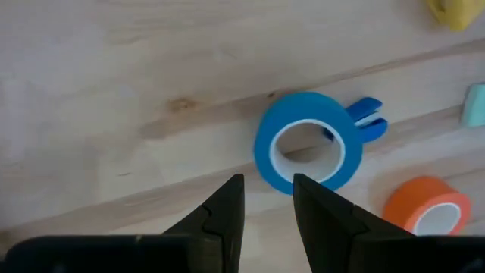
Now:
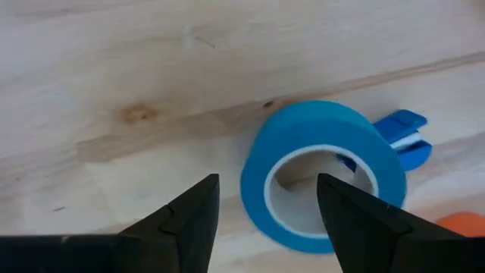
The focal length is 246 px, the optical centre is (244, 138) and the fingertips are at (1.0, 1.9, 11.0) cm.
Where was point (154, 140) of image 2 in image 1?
[193, 123]
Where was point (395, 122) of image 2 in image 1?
[361, 106]
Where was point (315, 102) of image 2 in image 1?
[304, 93]
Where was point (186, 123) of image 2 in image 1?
[214, 111]
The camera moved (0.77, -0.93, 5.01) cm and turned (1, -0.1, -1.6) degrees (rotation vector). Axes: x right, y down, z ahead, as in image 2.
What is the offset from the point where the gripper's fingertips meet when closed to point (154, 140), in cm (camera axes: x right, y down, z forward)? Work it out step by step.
In image 1: (193, 123)
Lens distortion: small
Without the rotation = (193, 123) rotated by (-1, 0.1, 1.6) degrees = (194, 126)
Parallax in x = 194 - 154 = 40 px
Pixels from centre = 194 - 244 = -50 px
Depth = (focal length * move right - pixels from centre * move ahead) / parallax = (246 * 0.77 - (-50) * 5.01) / 40 = (189.42 - (-250.5)) / 40 = 439.92 / 40 = 11.0 cm
Right of the camera = (x - centre x) * depth / focal length = (154 - 244) * 11.0 / 246 = -4.0 cm
Down from the camera = (y - centre y) * depth / focal length = (140 - 138) * 11.0 / 246 = 0.1 cm
From the fingertips = (right, down, depth) - fingertips = (-4.0, 0.1, 11.0) - (1.0, 1.9, 11.0) = (-5.0, -1.8, 0.0) cm
Would closing now pinch that exact spot? no
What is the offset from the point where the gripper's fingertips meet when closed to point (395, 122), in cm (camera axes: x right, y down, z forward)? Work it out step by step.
In image 1: (361, 106)
Lens distortion: small
Without the rotation = (361, 106) rotated by (-1, 0.1, 1.6) degrees = (362, 114)
Parallax in x = 362 - 395 = -33 px
Pixels from centre = 362 - 244 = 118 px
Depth = (focal length * move right - pixels from centre * move ahead) / parallax = (246 * 0.77 - 118 * 5.01) / (-33) = (189.42 - 591.18) / (-33) = -401.76 / (-33) = 12.2 cm
Right of the camera = (x - centre x) * depth / focal length = (395 - 244) * 12.2 / 246 = 7.5 cm
Down from the camera = (y - centre y) * depth / focal length = (122 - 138) * 12.2 / 246 = -0.8 cm
From the fingertips = (right, down, depth) - fingertips = (7.5, -0.8, 12.2) - (1.0, 1.9, 11.0) = (6.5, -2.7, 1.2) cm
Would closing now pinch that exact spot? no
